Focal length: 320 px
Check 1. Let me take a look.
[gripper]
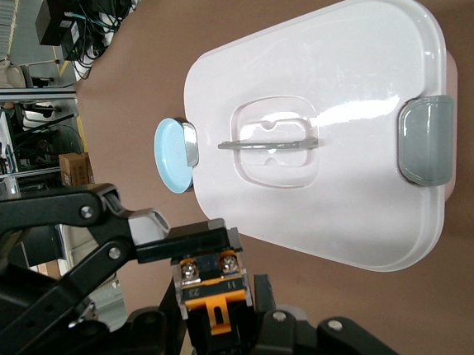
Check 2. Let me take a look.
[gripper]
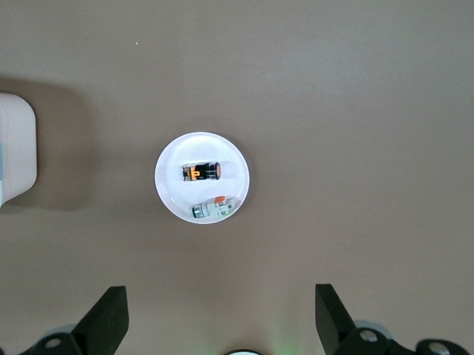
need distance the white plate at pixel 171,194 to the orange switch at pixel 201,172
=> About 8.0 cm, straight-line.
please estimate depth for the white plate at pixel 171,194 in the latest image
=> Roughly 64.4 cm.
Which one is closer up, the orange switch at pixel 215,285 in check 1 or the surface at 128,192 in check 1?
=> The orange switch at pixel 215,285 in check 1, I think.
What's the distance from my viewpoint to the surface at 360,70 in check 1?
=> About 25.5 cm.
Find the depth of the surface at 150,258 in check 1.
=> Depth: 13.0 cm.
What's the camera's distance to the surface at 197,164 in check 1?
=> 45.0 cm, roughly.
